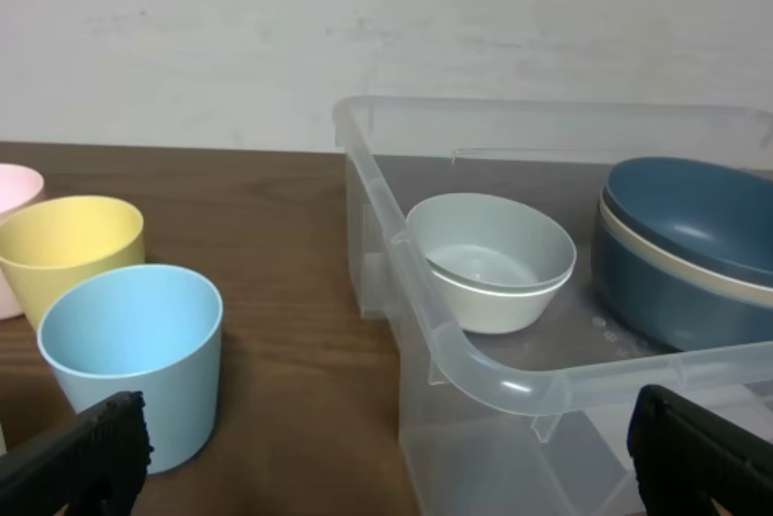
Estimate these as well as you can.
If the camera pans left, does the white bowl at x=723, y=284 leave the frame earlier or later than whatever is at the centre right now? earlier
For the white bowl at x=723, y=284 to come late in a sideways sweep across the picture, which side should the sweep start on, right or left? left
